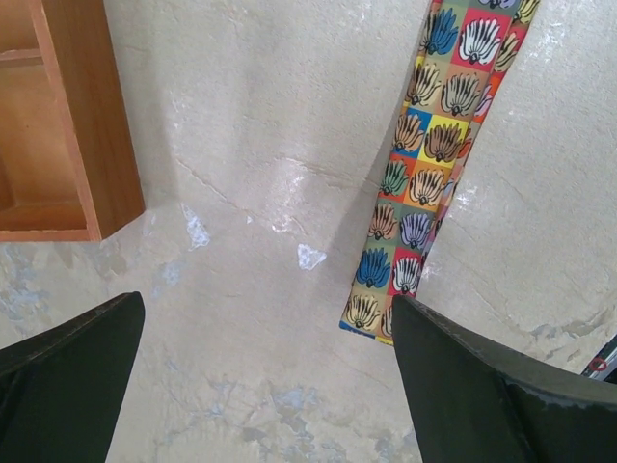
[request] camera to pixel (70, 88) distance pls
Use a full sentence.
[reply] Relative to the camera, pixel (70, 88) sits at a depth of 18.7 centimeters.
[request] How far back from the lens is pixel (427, 161)? Tell me briefly.
[reply] Looking through the camera, pixel (427, 161) is about 20.7 centimeters away.
[request] Pixel (117, 394) and pixel (304, 194): which of them is farther from the lens? Use a full sentence.
[reply] Checking pixel (117, 394) against pixel (304, 194), the farther from the camera turns out to be pixel (304, 194).
[request] Distance of pixel (10, 395) from the lens? Use a full sentence.
[reply] Seen from the camera, pixel (10, 395) lies at a depth of 7.3 centimeters.
[request] Tell me the distance from the viewpoint to pixel (309, 210). Tell me briefly.
[reply] Pixel (309, 210) appears at a camera distance of 23.9 centimeters.
[request] Along the viewing direction, how far away is pixel (203, 282)? Tell me briefly.
[reply] The picture puts pixel (203, 282) at a depth of 26.4 centimeters.
